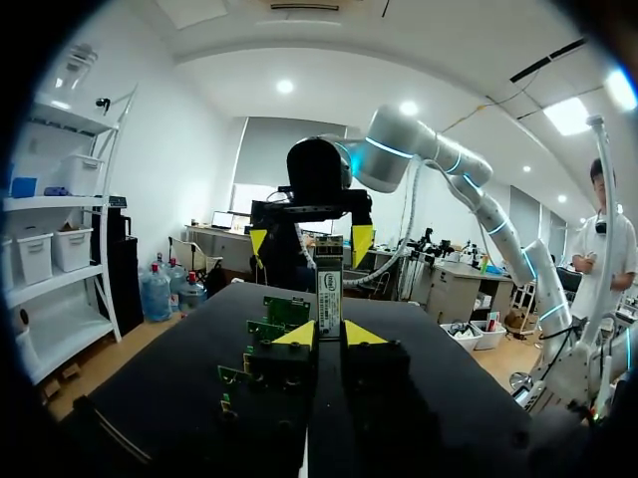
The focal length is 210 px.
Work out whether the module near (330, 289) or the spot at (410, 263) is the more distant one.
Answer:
It's the spot at (410, 263).
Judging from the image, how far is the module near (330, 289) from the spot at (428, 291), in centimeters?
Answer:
Approximately 230.4 centimeters.
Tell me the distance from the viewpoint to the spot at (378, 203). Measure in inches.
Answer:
I'd estimate 118.6 inches.
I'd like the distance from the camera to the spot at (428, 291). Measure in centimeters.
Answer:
It's roughly 208.1 centimeters from the lens.
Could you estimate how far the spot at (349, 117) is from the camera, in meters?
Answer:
Estimated at 2.575 meters.
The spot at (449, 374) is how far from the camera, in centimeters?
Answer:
31.4 centimeters, roughly.
